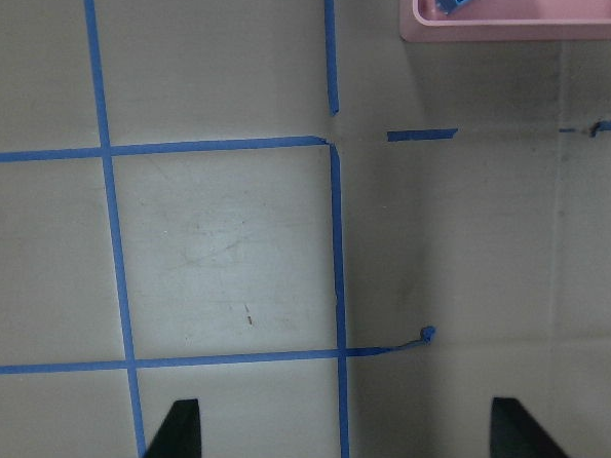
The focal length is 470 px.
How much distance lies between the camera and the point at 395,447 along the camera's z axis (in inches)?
22.21

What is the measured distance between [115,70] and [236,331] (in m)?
0.305

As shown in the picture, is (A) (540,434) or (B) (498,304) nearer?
(A) (540,434)

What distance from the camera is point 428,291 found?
20.86 inches

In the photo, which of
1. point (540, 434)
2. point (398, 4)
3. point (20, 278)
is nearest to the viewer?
point (540, 434)

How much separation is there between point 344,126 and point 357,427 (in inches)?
13.70

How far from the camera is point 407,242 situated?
0.520 m

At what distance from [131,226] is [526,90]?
442 millimetres

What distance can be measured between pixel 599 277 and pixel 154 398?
0.525 m

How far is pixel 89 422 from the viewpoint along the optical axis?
0.558 meters

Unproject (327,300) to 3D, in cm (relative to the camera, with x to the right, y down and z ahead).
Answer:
(2.4, 8.0, 53.1)

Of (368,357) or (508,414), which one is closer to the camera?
(508,414)

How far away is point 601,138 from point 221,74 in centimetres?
40.6

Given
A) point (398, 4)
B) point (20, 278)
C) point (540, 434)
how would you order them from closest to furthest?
point (540, 434) → point (398, 4) → point (20, 278)

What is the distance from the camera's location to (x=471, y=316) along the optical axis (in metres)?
0.535

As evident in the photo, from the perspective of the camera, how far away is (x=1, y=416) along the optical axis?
0.556m

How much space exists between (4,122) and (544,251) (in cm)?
59.4

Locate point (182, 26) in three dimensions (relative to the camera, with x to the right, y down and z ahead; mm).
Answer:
(-124, -205, 481)

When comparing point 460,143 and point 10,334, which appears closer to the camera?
point 460,143

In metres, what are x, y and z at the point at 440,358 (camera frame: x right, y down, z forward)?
(0.155, 0.150, 0.544)

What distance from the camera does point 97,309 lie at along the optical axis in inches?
21.01

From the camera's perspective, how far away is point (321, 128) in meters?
0.499

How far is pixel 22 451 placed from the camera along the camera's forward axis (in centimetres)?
56.4
